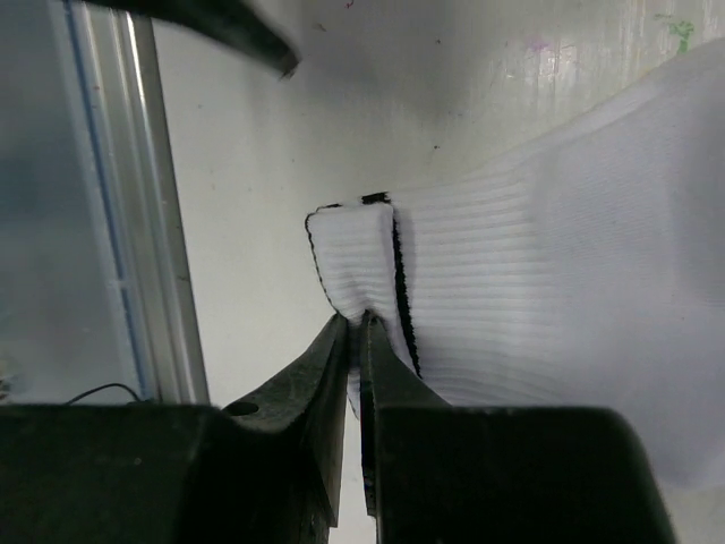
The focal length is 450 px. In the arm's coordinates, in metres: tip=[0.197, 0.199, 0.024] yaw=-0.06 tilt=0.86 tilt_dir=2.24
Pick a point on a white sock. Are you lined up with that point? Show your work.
White sock: at (562, 271)
Going straight down, the gripper lands at: (384, 311)
Gap right in the image ≈ 0.060 m
Gap up in the image ≈ 0.025 m
Image right, in the arm's axes = (cos(yaw), sin(yaw)) = (cos(-0.06), sin(-0.06)) = (0.998, -0.060)
Image up, in the arm's axes = (-sin(yaw), cos(yaw)) = (0.060, 0.998)
Move = gap right × image right + gap up × image up = 0.060 × (0.998, -0.060) + 0.025 × (0.060, 0.998) = (0.061, 0.021) m
Target = tip + move = (0.197, 0.199) + (0.061, 0.021) = (0.258, 0.220) m
Length of the move = √(0.061² + 0.021²) = 0.065 m
Lined up (within 0.02 m)? 0.065 ≥ 0.02, so no
